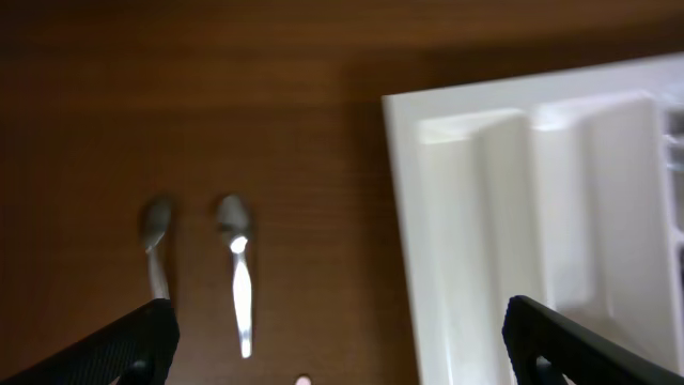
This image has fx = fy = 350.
**Question:** Tell me how far into the scene pixel (323, 29) sits, measured from the camera. Measure in metres. Format: JSON
**Answer:** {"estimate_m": 0.282}

**Question:** Is the separation between pixel (27, 277) and the camera under 0.6 metres? Format: JSON
**Answer:** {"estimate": true}

**Question:** How far from the camera would you say pixel (402, 312) is, in metres? Format: JSON
**Answer:** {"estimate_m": 0.289}

**Question:** Please tell me the depth of pixel (308, 235) as seen from the camera. Measure in metres. Format: JSON
**Answer:** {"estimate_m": 0.290}

**Question:** Please give distance of pixel (402, 312) from pixel (394, 260). Measure in metres. Format: JSON
**Answer:** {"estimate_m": 0.045}

**Question:** What depth does the camera see pixel (41, 193) at, in metres? Format: JSON
**Answer:** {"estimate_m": 0.299}

**Question:** Measure how far pixel (308, 235) and pixel (41, 193) are from each other. Measure in metres. Format: JSON
**Answer:** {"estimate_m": 0.237}

